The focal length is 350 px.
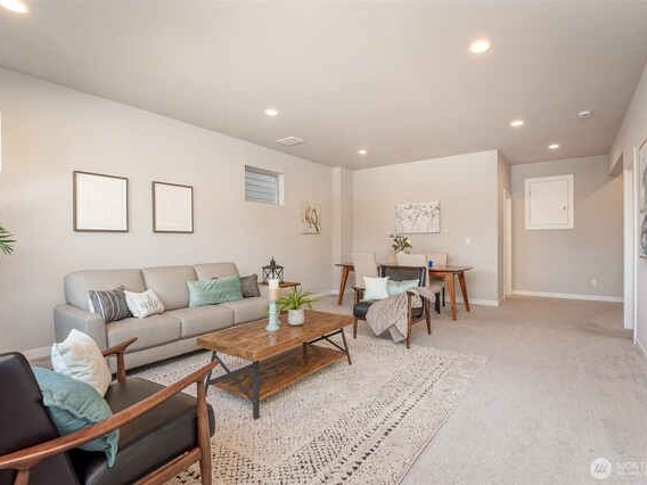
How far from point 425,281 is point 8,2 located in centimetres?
441

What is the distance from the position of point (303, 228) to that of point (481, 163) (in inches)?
128

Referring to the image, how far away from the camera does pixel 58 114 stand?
341cm

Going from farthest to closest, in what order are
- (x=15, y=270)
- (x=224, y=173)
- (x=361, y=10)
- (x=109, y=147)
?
1. (x=224, y=173)
2. (x=109, y=147)
3. (x=15, y=270)
4. (x=361, y=10)

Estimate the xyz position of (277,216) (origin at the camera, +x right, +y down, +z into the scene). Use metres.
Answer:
(-0.76, -0.43, 5.77)

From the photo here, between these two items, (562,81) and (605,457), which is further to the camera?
(562,81)

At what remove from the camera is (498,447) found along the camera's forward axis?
186 cm

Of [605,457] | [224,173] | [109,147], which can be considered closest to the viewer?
[605,457]

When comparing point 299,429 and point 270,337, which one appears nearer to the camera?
point 299,429

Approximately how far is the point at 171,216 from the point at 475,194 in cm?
481

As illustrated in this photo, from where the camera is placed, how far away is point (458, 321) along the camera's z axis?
4.71 m

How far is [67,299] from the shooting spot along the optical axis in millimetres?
3273

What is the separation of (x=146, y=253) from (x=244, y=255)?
4.73ft

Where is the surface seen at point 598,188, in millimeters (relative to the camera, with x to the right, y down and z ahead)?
(4883, -961, 6067)

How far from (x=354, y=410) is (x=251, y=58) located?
2.81m

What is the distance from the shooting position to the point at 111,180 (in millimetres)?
3749

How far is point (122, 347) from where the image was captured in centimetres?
195

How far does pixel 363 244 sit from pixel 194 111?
4.26 metres

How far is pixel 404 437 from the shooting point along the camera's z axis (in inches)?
77.2

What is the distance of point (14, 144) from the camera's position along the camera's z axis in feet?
10.3

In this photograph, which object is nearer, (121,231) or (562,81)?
(562,81)

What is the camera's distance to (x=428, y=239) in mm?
6512

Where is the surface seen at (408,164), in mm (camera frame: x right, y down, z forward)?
(1644, -1510, 6687)
